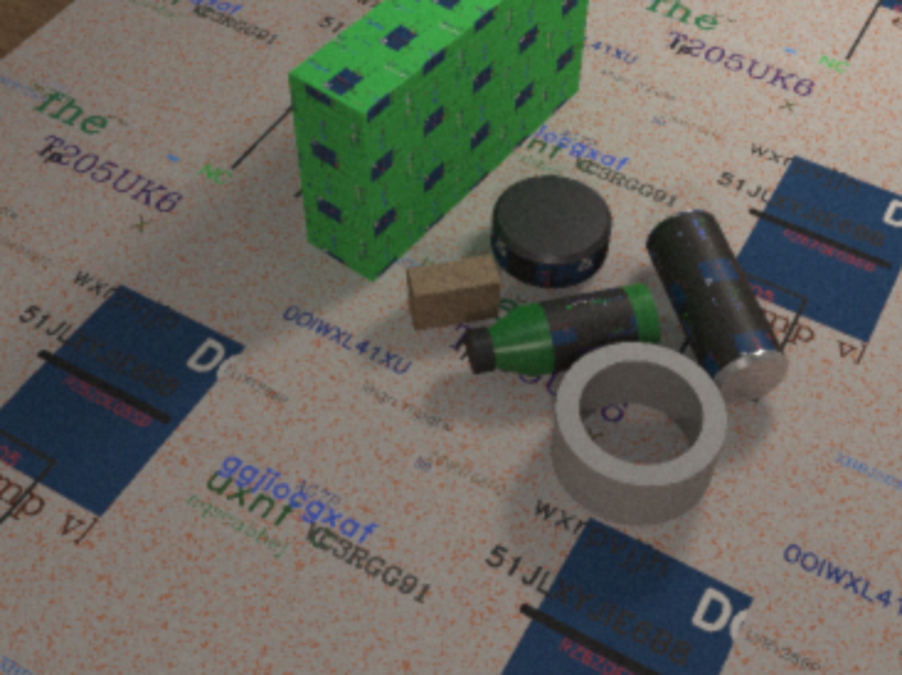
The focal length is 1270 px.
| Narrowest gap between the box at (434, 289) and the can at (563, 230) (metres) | 0.017 |
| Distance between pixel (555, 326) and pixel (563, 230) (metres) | 0.094 |
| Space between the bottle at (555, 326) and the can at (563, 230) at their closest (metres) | 0.028 |
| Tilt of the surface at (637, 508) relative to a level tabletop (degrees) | 90 |
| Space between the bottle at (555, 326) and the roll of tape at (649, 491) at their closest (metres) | 0.008 |
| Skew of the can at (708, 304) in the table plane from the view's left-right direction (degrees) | 76 |
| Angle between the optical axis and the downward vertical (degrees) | 37 |
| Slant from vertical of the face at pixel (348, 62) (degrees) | 90 |
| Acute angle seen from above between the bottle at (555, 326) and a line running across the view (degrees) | 14 |
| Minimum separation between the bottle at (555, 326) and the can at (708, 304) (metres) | 0.021 |
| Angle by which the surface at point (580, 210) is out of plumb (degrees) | 90 |
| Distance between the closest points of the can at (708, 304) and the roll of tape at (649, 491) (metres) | 0.010 |
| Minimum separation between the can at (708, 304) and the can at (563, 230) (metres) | 0.025 |
